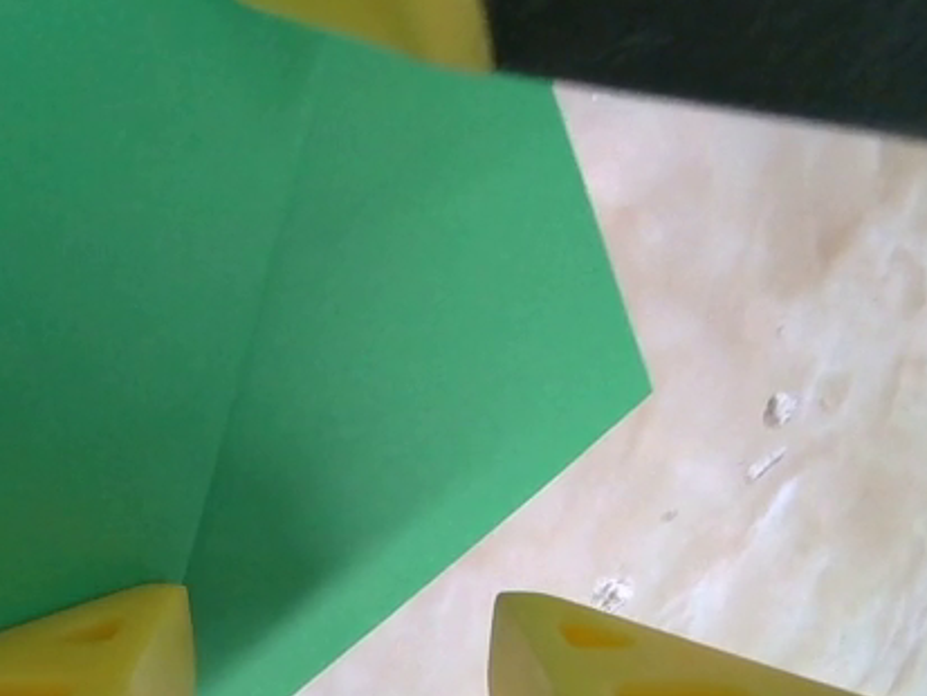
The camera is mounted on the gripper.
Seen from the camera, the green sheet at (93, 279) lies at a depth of 8.7 centimeters.
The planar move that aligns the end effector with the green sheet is 2.5 centimeters left and 3.6 centimeters up.
